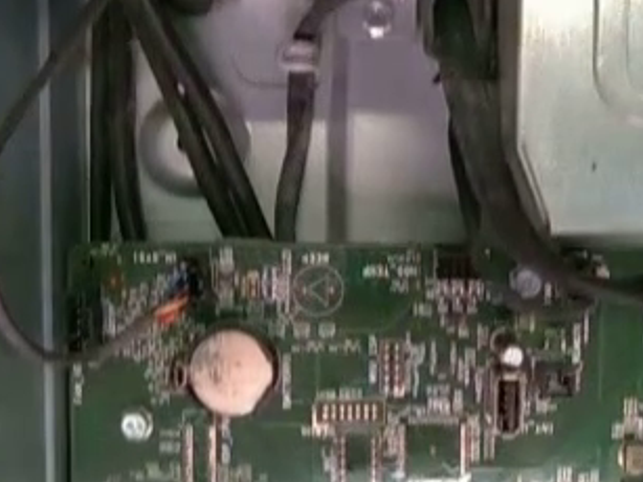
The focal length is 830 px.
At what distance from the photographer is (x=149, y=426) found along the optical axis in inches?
8.15

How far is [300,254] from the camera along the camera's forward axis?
0.203 m

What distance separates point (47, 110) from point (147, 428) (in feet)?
0.259

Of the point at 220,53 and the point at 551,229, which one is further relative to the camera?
the point at 220,53

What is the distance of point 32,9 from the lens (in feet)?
0.621

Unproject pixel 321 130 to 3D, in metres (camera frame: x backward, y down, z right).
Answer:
(-0.215, -0.028, 0.000)

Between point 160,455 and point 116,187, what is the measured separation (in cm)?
6.8

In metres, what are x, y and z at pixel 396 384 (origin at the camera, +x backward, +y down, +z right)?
(-0.204, 0.035, 0.019)

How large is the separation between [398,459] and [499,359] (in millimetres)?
37

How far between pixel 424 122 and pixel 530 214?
3.55 inches

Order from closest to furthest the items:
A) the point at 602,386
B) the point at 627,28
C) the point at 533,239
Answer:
the point at 627,28, the point at 533,239, the point at 602,386

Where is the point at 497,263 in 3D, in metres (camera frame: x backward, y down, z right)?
(-0.199, 0.005, 0.043)

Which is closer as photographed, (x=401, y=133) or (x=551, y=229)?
(x=551, y=229)

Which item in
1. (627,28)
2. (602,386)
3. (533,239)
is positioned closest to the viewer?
(627,28)

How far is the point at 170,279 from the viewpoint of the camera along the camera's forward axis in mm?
187

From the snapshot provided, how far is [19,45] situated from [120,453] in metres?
0.099

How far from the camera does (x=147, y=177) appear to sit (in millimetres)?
221

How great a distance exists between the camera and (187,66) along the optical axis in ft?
0.678

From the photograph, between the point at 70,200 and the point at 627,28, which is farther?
the point at 70,200

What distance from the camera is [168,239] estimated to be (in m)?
0.222

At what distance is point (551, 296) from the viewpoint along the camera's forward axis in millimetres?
200

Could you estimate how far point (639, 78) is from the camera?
11.4 cm
